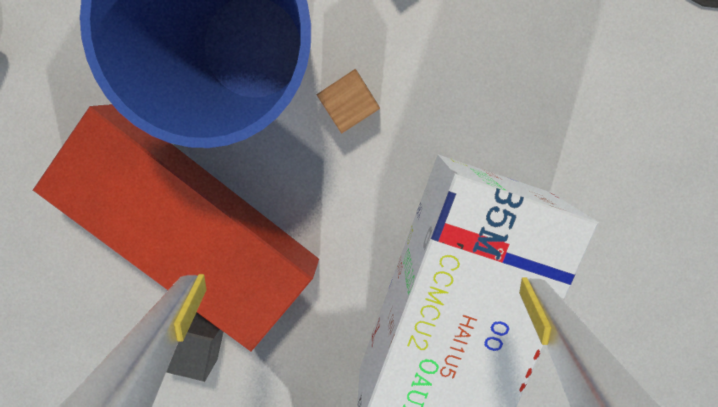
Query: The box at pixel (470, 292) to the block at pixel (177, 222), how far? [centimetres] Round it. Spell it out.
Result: twelve centimetres
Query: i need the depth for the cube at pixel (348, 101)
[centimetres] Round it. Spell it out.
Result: twenty-two centimetres
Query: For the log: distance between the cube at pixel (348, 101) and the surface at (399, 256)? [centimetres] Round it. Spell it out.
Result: eight centimetres
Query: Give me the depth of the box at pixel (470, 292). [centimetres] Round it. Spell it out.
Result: twenty centimetres
